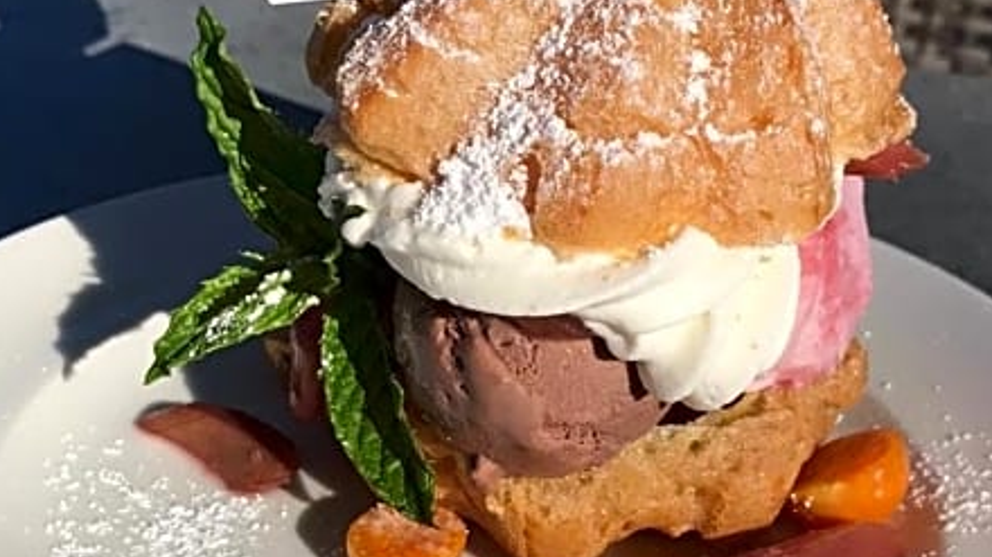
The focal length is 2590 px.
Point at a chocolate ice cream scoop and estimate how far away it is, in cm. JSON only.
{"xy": [519, 386], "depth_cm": 43.5}
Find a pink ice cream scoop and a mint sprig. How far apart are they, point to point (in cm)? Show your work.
Pink ice cream scoop: pixel (828, 294), depth ~ 45.7 cm
Mint sprig: pixel (298, 283), depth ~ 45.7 cm
Gap across the image ~ 9.3 cm
Depth gap = 45.7 - 45.7 = 0.0 cm
Total distance = sqrt(gap across the image**2 + depth gap**2) = sqrt(9.3**2 + 0.0**2) = 9.3 cm
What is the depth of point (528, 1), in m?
0.43
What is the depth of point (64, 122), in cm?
63.1
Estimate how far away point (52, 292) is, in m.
0.50
